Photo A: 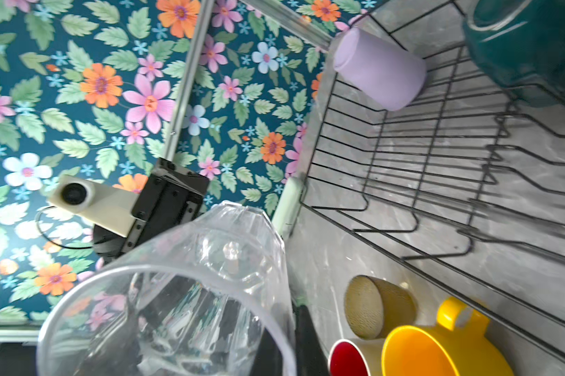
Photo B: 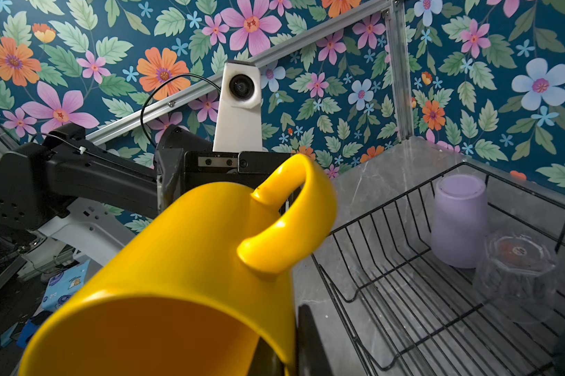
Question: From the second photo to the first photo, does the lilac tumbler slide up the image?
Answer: yes

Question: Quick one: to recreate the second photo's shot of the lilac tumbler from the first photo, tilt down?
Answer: no

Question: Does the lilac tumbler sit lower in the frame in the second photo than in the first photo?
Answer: yes

